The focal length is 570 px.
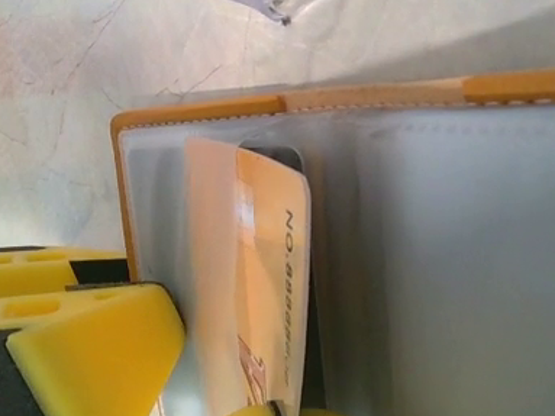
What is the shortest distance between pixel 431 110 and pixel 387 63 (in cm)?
1.3

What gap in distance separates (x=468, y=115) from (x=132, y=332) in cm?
7.8

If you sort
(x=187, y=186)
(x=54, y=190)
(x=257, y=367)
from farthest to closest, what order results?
(x=54, y=190), (x=187, y=186), (x=257, y=367)

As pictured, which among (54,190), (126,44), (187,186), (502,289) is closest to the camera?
(502,289)

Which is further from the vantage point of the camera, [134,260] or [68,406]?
[134,260]

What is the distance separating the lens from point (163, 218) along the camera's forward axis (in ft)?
0.426

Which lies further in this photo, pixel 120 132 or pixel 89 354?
pixel 120 132

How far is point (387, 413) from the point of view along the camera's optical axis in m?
0.091

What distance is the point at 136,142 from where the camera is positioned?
0.134 meters

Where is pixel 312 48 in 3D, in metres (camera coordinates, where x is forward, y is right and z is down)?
(0.096, 0.006, -0.027)

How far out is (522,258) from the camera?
0.069 meters

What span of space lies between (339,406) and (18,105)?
0.548 feet

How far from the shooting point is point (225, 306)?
4.32 inches

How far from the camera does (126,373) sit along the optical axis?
0.111 meters

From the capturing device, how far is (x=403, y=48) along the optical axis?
8.3 cm

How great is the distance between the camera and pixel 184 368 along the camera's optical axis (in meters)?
0.134

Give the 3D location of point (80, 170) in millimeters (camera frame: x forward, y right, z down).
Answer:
(178, -62, -12)

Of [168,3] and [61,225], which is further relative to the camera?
[61,225]

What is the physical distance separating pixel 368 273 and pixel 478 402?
0.024 m

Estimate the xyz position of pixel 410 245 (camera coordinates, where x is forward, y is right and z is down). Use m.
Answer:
(0.081, 0.019, 0.005)

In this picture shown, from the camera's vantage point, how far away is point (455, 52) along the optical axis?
7.7 cm

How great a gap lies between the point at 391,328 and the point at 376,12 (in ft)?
0.157

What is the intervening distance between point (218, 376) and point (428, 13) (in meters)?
0.081
